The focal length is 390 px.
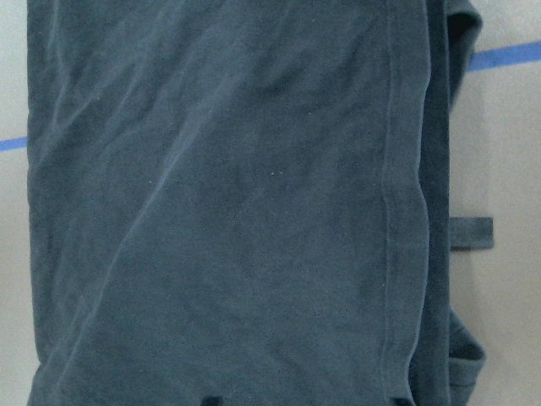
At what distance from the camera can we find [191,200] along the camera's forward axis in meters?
0.276

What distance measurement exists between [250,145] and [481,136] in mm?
135

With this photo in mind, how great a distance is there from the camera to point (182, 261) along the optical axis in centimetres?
28.0

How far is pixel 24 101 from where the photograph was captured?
352 mm

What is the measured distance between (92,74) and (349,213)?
232mm

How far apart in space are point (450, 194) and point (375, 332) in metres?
0.089

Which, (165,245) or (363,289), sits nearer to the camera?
(363,289)

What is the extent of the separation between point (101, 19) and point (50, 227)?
0.584ft

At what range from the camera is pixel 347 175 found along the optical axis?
0.233m

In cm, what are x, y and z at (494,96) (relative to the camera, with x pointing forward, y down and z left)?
(20.2, -5.4, -11.5)

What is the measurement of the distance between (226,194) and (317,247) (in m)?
0.073

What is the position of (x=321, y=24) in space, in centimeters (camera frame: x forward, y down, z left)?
(23.4, -10.6, -3.0)

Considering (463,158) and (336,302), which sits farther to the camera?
(336,302)

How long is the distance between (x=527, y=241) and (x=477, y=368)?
6.9 centimetres

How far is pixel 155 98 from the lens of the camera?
293 millimetres

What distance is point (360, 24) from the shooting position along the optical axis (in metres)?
0.221

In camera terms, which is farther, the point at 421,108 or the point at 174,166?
the point at 174,166

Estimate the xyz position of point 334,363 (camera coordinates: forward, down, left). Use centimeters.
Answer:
(23.8, 9.8, -3.8)

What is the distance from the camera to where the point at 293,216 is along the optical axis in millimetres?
248

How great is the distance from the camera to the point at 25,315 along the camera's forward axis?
0.359 metres

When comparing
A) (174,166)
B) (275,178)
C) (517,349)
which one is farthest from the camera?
(174,166)

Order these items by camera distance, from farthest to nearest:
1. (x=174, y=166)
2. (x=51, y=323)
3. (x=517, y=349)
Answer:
1. (x=51, y=323)
2. (x=174, y=166)
3. (x=517, y=349)

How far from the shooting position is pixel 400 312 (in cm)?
22.0
